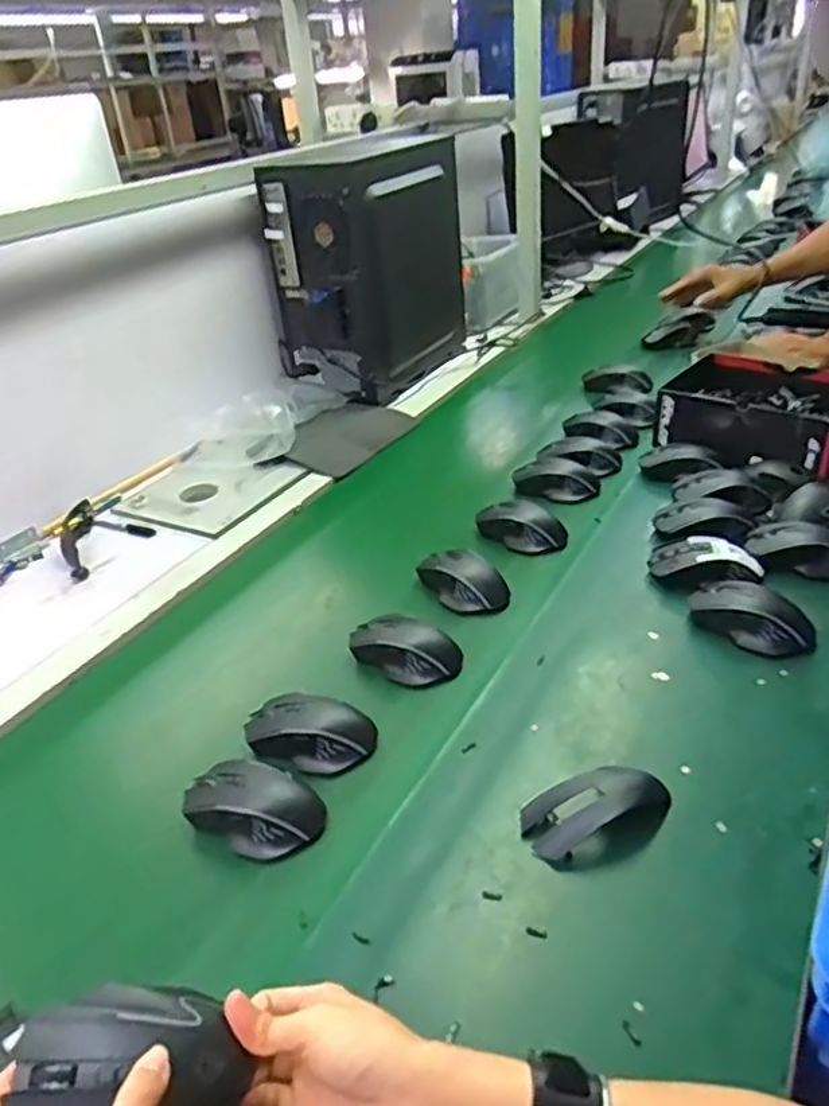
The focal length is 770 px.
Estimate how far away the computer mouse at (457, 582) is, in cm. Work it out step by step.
Opposite edges: (421, 582), (506, 583)
Real size ≈ 9.6 cm
Size in the image = √((506 − 421)² + (583 − 582)²) = 85 px
Distance = focal length × real size ÷ size in the image = 770 × 9.6 ÷ 85 = 87.0 cm
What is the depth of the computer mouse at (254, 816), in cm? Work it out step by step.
Opposite edges: (181, 810), (326, 810)
Real size ≈ 11.8 cm
Size in the image = 326 − 181 = 145 px
Distance = focal length × real size ÷ size in the image = 770 × 11.8 ÷ 145 = 62.7 cm
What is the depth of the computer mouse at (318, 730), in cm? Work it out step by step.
Opposite edges: (250, 714), (373, 754)
Real size ≈ 11.6 cm
Size in the image = √((373 − 250)² + (754 − 714)²) = 129 px
Distance = focal length × real size ÷ size in the image = 770 × 11.6 ÷ 129 = 69.2 cm
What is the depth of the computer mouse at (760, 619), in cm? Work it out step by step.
Opposite edges: (696, 590), (814, 651)
Real size ≈ 13.2 cm
Size in the image = √((814 − 696)² + (651 − 590)²) = 133 px
Distance = focal length × real size ÷ size in the image = 770 × 13.2 ÷ 133 = 76.4 cm
